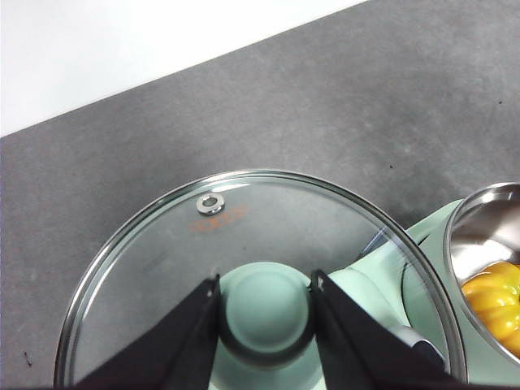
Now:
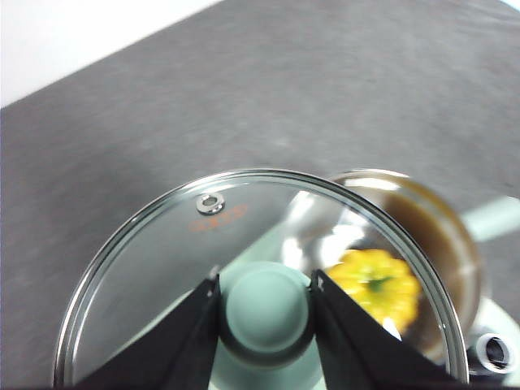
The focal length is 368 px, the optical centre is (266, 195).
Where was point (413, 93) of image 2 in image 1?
out of view
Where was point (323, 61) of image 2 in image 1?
[454, 76]
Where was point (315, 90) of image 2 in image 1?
[444, 103]
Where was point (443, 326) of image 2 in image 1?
moved
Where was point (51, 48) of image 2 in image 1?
[209, 32]
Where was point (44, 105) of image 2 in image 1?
[192, 83]
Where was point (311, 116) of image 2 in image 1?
[439, 128]
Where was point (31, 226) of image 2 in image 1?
[176, 188]
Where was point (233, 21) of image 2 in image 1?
[366, 27]
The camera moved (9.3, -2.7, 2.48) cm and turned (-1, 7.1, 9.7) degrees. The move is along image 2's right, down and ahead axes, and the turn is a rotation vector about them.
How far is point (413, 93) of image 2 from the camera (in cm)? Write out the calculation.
In image 1: out of view, so can't triangulate
Depth ≈ 56.0 cm
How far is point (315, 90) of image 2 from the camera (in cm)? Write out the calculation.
In image 1: (444, 103)
Lens distortion: small
With the camera's turn undone = (444, 103) rotated by (1, -7.1, -9.7) degrees = (374, 77)
Parallax in x = 374 - 315 = 59 px
Pixels from centre = 374 - 266 = 108 px
Depth = (focal length · move right - pixels from centre · move ahead) / parallax = (368 · 9.3 - 108 · 2.48) / 59 = (3422.4 - 267.84) / 59 = 3154.56 / 59 = 53.5 cm
